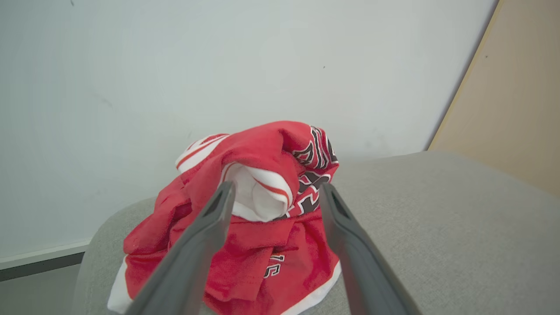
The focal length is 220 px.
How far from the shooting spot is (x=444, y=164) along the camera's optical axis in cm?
52.3

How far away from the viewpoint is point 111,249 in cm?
25.9

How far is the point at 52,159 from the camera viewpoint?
415mm

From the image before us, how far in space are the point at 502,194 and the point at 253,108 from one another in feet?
1.93

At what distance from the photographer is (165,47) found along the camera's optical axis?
1.344 ft

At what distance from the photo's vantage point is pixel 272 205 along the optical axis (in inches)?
5.96

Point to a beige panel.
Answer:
[516,110]

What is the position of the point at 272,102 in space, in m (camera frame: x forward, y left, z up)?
(0.573, 0.016, 0.194)

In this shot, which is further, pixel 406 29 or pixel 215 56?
pixel 406 29

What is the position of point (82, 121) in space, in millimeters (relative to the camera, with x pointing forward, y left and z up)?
(408, 388, 105)

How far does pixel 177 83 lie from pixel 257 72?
18.3cm

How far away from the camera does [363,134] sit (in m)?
0.81

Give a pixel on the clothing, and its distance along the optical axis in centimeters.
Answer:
(262, 218), 16.5 centimeters

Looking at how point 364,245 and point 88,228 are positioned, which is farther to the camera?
point 88,228

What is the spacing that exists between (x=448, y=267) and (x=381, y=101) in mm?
664

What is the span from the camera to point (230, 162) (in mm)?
132

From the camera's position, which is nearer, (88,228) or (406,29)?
(88,228)

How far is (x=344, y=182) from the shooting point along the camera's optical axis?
387 millimetres

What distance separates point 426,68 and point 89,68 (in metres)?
1.01
